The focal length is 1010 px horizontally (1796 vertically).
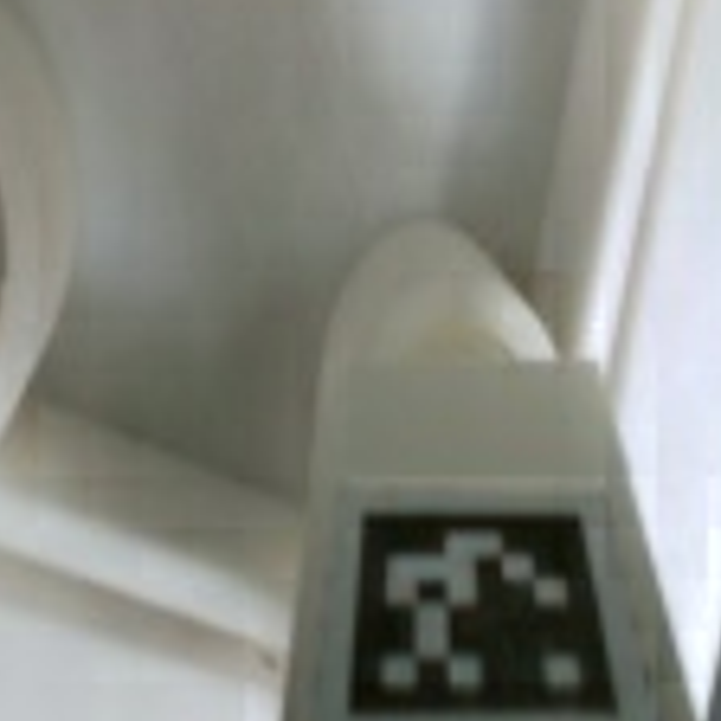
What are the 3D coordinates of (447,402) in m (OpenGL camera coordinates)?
(0.008, -0.002, -0.097)

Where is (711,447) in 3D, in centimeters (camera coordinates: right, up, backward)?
(4.6, -0.6, -13.2)

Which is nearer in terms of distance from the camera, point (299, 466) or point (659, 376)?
point (659, 376)

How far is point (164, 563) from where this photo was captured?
126 mm

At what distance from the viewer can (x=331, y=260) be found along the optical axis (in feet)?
0.49

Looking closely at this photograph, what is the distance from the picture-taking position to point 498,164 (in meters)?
0.15

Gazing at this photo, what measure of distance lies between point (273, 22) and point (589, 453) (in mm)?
70

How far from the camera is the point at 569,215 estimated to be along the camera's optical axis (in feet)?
0.47

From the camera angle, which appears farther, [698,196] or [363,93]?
[363,93]

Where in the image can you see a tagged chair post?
(479,511)

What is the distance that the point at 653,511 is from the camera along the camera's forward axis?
0.13 meters

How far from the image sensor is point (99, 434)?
0.14 m

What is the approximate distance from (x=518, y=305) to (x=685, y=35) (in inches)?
1.09

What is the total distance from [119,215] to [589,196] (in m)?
0.07

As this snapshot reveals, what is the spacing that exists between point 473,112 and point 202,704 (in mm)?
62

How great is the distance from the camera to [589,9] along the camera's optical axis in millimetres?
147

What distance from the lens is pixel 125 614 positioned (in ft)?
0.41

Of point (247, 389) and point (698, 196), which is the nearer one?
point (698, 196)
